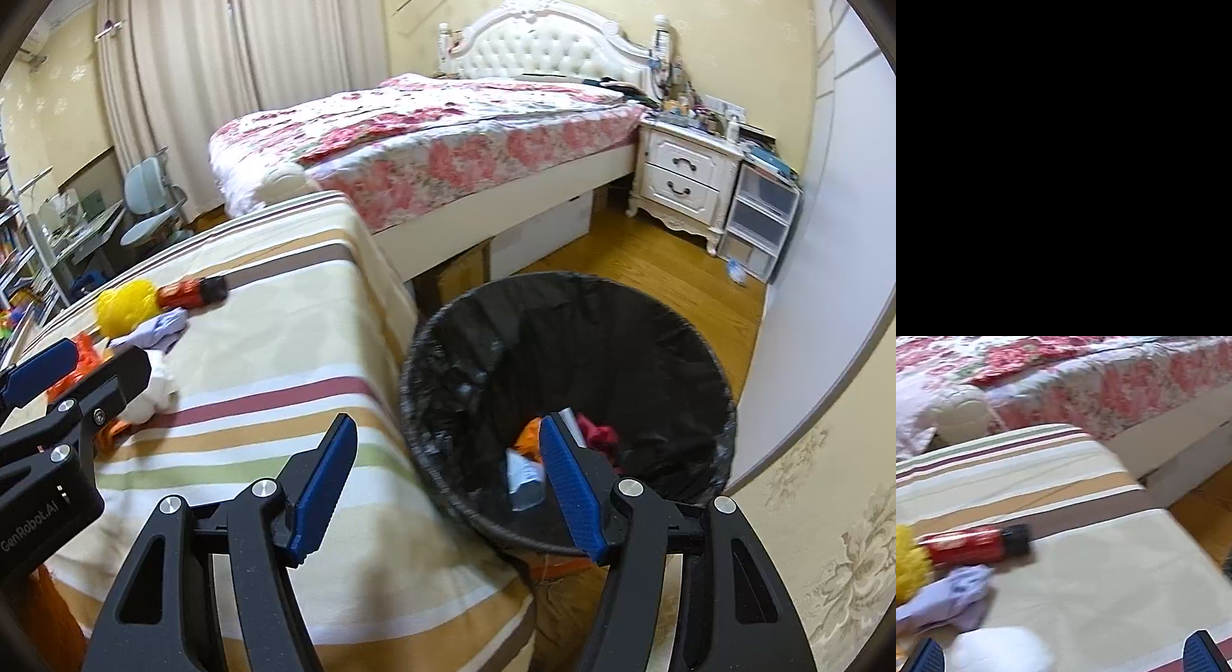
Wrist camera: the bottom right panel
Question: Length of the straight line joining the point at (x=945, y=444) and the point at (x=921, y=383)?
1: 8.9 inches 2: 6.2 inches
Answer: 2

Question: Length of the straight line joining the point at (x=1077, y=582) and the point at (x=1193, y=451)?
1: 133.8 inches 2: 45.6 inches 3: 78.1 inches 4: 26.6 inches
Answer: 2

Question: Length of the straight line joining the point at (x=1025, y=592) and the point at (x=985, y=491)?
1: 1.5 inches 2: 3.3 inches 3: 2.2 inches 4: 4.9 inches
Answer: 4

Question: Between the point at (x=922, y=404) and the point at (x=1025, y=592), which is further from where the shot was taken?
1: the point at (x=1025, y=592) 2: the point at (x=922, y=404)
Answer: 2

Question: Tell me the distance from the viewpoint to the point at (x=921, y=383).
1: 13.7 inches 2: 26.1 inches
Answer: 2

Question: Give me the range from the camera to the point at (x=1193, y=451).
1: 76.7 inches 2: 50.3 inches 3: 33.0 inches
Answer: 2

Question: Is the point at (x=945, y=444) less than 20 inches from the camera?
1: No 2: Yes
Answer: 1

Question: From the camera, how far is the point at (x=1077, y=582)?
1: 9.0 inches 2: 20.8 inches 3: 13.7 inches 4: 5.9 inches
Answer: 1

